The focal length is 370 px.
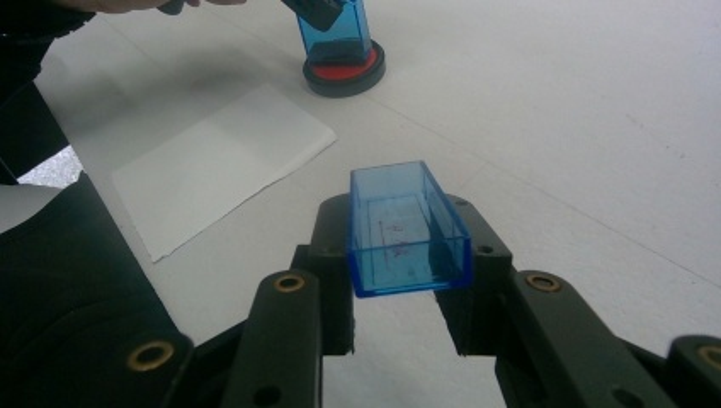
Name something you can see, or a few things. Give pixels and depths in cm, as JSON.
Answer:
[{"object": "stamp", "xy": [347, 72], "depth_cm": 29.4}]

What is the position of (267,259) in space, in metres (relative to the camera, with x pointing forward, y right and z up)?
(0.218, -0.054, -0.033)

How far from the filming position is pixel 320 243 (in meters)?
0.082

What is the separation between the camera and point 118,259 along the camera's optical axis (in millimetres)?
241

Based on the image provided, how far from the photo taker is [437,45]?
12.51 inches

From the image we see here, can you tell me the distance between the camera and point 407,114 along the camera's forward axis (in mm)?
272

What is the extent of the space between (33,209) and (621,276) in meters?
0.425

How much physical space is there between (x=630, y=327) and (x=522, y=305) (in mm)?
141

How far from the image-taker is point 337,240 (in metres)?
0.084

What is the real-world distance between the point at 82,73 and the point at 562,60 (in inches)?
18.22

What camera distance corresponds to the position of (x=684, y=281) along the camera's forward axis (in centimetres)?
17.3

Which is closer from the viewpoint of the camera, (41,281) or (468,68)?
(41,281)

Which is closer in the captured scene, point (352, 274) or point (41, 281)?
point (352, 274)

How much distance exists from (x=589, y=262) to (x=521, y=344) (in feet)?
0.483

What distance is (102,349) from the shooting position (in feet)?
0.642

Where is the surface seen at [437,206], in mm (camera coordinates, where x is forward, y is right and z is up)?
(94, 20, -1)

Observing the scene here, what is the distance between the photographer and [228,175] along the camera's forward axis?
0.265 metres

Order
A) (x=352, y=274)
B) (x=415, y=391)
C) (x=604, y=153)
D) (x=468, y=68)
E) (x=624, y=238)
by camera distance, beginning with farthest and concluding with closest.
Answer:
(x=468, y=68), (x=604, y=153), (x=624, y=238), (x=415, y=391), (x=352, y=274)
